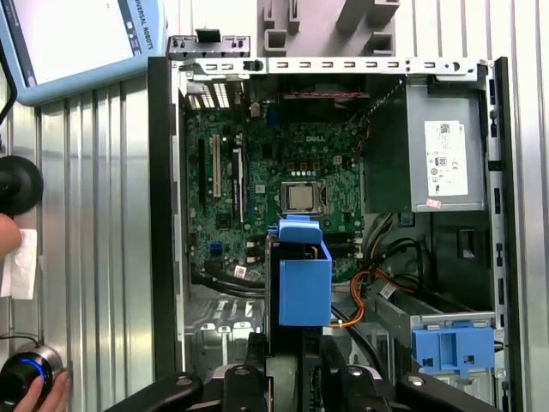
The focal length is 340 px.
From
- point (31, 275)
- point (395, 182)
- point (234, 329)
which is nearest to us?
point (234, 329)

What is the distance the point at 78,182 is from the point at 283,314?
1.514ft

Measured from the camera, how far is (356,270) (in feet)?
1.581

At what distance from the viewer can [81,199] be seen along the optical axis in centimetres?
48.2

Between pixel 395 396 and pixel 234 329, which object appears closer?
pixel 395 396

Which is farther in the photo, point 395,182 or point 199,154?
point 199,154

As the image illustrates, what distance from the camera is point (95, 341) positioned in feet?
1.574

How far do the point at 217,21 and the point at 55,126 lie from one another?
0.916ft

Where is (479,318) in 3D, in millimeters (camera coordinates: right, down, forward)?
(206, 109, 338)

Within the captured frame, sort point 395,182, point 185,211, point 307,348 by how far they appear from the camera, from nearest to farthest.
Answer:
1. point 307,348
2. point 395,182
3. point 185,211

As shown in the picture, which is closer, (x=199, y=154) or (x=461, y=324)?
(x=461, y=324)

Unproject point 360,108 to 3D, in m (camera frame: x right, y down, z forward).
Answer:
(0.097, -0.115, 0.382)

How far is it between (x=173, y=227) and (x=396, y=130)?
0.260 m

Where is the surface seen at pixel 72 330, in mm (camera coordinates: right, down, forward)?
(-288, 170, 477)

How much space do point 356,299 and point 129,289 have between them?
0.317 m

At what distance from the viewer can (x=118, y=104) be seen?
485 mm

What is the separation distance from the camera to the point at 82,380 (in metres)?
0.478

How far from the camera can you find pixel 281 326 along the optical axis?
133 mm

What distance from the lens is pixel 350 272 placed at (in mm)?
482

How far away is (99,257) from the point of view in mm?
481

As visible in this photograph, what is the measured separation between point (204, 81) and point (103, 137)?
224mm

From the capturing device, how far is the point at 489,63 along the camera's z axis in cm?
34.6

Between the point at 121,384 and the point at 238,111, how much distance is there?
42.4cm
